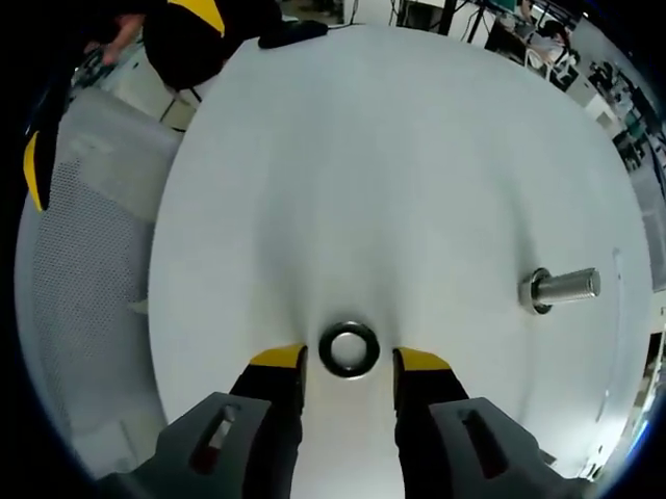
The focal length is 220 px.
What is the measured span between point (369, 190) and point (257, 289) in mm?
95

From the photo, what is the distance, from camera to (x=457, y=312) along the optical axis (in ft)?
0.395

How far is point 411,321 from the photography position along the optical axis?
0.121 metres

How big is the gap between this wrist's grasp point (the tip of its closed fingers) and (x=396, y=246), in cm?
7.3

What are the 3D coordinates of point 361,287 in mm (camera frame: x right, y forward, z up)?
(12, 126, -19)

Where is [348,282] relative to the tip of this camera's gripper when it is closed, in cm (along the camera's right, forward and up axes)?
(0.0, 0.2, 4.6)

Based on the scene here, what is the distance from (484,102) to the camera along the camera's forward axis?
0.168 m

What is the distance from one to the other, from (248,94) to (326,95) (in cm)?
8.8

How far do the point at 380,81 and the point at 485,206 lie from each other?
159 millimetres

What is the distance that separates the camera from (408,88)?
168mm

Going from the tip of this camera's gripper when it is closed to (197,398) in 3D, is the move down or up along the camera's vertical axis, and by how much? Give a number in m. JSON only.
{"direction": "down", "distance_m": 0.043}

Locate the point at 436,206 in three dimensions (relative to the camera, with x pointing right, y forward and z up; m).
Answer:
(0.064, 0.137, 0.032)

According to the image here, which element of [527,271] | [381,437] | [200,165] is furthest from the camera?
[200,165]

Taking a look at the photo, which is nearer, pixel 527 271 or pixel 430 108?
pixel 527 271

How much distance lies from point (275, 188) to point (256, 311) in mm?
82

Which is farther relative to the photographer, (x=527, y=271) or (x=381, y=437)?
(x=527, y=271)

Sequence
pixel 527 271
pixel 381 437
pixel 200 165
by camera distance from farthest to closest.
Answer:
pixel 200 165
pixel 527 271
pixel 381 437

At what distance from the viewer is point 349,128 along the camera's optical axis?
154 millimetres

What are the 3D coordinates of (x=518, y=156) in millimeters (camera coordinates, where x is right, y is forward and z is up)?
(176, 150, 97)

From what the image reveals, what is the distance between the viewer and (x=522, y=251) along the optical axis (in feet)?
0.419

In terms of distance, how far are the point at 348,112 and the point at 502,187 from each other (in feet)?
0.469

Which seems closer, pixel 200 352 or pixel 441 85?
pixel 200 352

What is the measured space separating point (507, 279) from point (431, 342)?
7.3cm

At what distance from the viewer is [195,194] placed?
0.146 m

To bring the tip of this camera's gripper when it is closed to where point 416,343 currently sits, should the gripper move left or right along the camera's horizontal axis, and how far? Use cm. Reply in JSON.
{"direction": "right", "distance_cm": 4.0}

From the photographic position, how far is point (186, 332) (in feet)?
0.397

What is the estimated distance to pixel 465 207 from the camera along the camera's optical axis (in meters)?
0.136
